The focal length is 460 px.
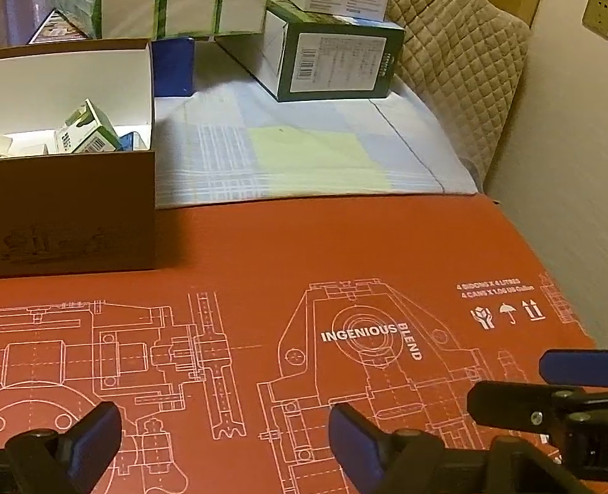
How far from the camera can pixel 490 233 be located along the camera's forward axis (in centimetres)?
52.2

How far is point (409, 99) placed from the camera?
2.415 ft

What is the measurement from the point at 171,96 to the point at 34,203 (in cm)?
35.8

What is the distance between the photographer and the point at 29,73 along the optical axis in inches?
17.02

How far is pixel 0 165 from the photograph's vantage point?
0.855 feet

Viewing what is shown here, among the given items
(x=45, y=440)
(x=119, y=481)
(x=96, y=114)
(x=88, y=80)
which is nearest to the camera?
(x=45, y=440)

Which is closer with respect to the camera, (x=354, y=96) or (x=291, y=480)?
(x=291, y=480)

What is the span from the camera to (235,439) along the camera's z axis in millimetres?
279

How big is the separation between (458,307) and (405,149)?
275 millimetres

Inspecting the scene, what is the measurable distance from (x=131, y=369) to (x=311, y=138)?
0.383 metres

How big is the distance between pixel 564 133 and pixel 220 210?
0.867 meters

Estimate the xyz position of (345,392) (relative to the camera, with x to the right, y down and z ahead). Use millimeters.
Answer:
(32, 104, 324)

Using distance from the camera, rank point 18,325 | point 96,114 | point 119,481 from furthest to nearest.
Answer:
point 96,114
point 18,325
point 119,481

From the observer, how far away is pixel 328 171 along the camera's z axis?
53.1 cm

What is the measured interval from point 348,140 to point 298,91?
0.117m

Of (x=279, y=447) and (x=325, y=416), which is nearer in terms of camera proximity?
(x=279, y=447)

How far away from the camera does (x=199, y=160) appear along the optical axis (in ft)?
1.635

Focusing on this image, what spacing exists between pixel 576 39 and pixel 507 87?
218 millimetres

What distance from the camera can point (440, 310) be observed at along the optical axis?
409 mm

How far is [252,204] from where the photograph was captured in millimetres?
465

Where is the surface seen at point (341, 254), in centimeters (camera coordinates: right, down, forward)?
(3.5, 0.7, 43.5)

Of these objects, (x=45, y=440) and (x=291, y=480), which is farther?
(x=291, y=480)

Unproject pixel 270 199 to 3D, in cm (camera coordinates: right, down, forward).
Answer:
(-3.4, -5.0, 47.7)
